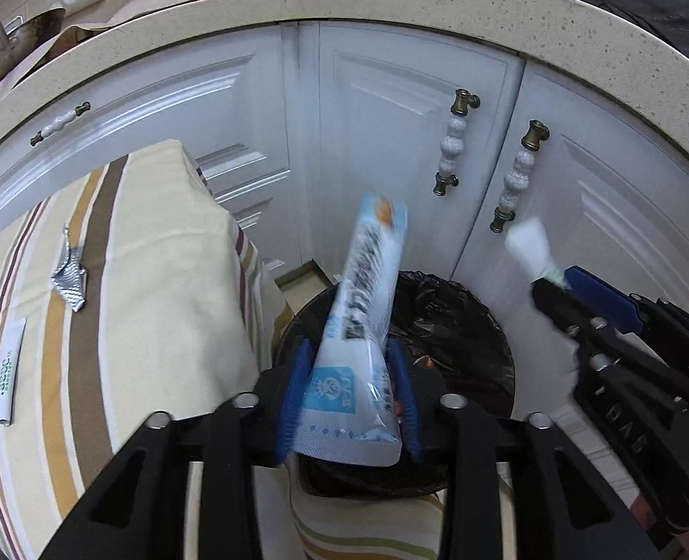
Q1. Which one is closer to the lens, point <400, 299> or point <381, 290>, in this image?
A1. Point <381, 290>

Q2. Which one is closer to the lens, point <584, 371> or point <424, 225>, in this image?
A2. Point <584, 371>

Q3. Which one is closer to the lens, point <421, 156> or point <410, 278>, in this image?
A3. Point <421, 156>

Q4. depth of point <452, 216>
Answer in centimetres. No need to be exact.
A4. 33 centimeters

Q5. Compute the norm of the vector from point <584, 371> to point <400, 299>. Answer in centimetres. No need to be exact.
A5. 33 centimeters

